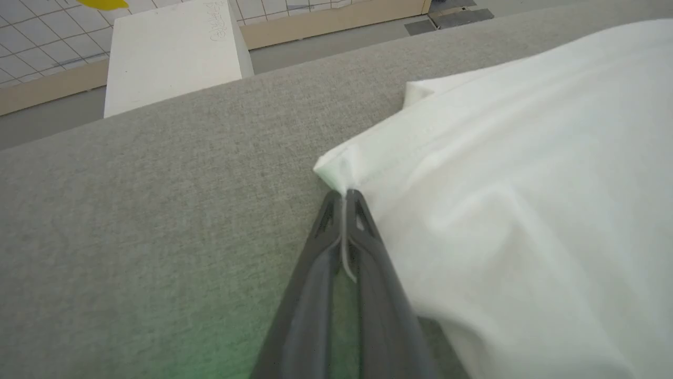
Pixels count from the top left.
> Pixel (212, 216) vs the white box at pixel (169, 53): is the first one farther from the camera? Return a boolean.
False
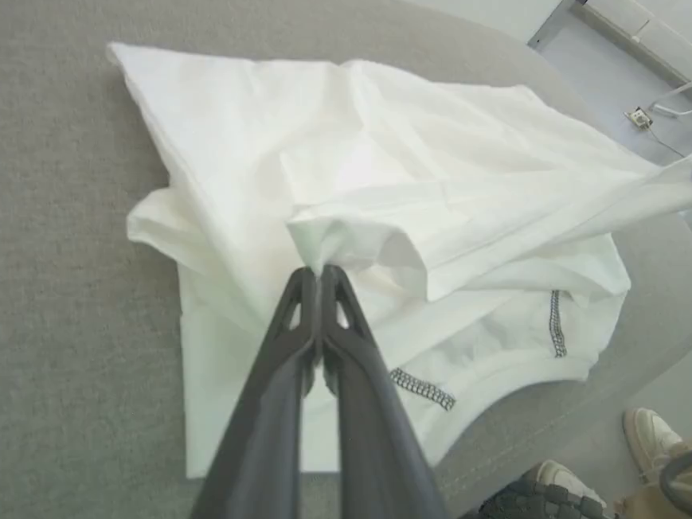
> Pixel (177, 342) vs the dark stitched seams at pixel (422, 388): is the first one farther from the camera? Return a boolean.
False
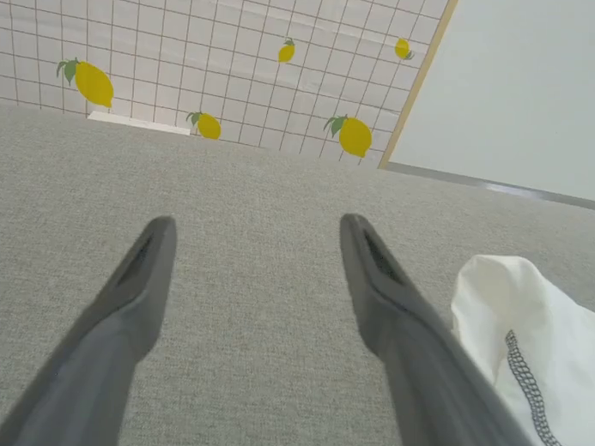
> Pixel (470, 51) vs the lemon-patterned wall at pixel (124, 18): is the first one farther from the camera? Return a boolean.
True
